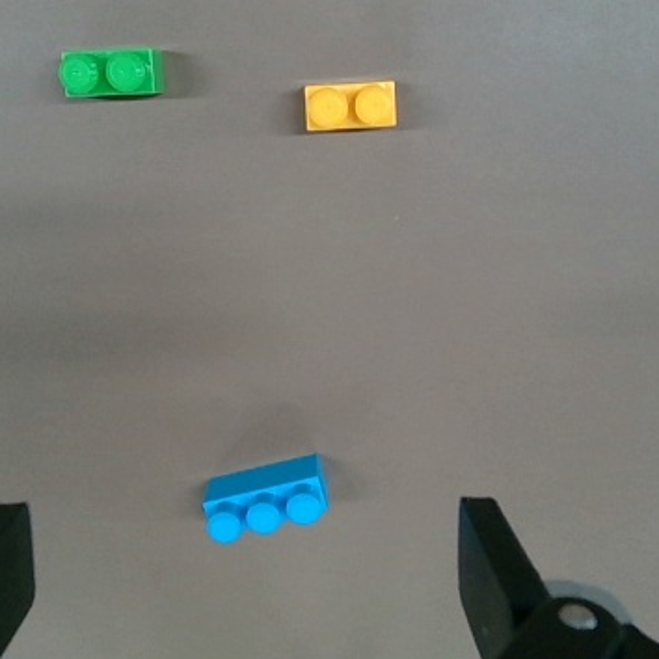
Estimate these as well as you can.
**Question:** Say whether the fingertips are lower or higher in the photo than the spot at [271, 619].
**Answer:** higher

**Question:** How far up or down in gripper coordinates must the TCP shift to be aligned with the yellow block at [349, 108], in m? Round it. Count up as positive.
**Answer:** 0.12

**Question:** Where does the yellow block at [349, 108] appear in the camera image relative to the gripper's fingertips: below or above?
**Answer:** above

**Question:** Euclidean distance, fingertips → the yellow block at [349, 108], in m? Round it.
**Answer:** 0.38

